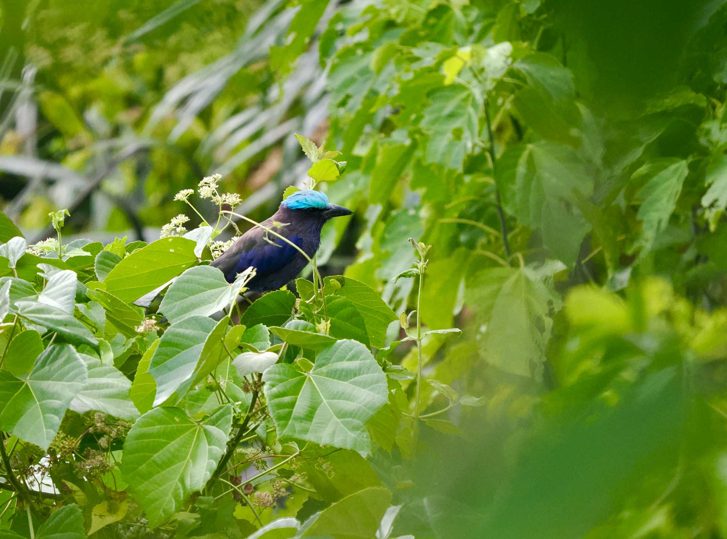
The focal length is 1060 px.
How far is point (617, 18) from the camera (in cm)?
60.5
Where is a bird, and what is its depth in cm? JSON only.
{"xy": [273, 248], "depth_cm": 139.1}
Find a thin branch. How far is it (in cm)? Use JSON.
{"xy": [496, 187], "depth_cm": 164.2}
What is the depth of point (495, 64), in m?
1.463
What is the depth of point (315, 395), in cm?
90.8
